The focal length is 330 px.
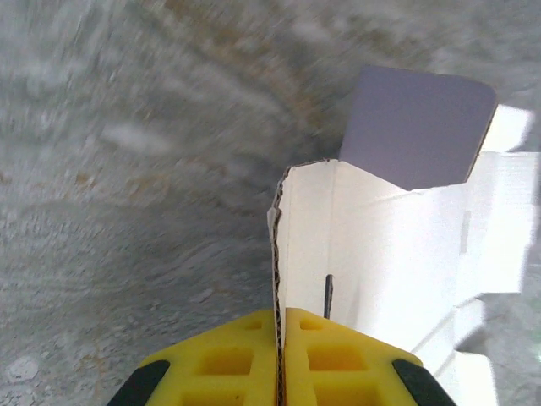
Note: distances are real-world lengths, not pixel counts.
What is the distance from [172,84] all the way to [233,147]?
1.95 inches

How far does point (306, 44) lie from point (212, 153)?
116 mm

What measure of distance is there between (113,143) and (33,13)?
68mm

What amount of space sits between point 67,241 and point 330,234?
0.483 feet

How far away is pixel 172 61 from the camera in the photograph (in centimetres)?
18.7

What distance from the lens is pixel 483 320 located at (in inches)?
13.12

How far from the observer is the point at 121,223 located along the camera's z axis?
165 millimetres

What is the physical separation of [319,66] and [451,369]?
0.946ft

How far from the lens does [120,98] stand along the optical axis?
0.171 metres

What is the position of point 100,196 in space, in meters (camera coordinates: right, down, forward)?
(-0.085, -0.003, 0.161)

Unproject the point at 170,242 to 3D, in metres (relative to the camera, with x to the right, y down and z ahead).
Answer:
(-0.056, 0.021, 0.177)

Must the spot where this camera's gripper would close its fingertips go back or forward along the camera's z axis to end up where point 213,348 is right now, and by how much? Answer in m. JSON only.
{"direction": "back", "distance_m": 0.023}

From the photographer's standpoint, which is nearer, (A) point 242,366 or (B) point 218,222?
(A) point 242,366

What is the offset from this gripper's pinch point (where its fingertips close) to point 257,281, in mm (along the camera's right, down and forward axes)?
(-12, 12, 109)

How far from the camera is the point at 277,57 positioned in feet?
0.746

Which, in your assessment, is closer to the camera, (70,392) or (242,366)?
(242,366)

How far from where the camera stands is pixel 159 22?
7.30 inches

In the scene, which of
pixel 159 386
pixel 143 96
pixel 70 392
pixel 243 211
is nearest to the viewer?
pixel 159 386

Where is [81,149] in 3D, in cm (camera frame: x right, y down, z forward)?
(-9.3, -2.6, 15.9)

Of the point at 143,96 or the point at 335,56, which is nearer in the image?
the point at 143,96

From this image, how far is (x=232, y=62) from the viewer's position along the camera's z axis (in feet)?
0.682

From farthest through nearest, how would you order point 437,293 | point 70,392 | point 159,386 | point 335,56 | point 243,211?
1. point 437,293
2. point 335,56
3. point 243,211
4. point 70,392
5. point 159,386

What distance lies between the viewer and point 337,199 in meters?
0.223

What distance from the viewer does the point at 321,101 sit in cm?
24.5

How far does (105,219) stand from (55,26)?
96 mm

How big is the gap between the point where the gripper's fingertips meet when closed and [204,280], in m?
0.101

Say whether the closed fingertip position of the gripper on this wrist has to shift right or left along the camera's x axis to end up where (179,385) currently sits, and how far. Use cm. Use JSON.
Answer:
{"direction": "left", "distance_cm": 1.8}
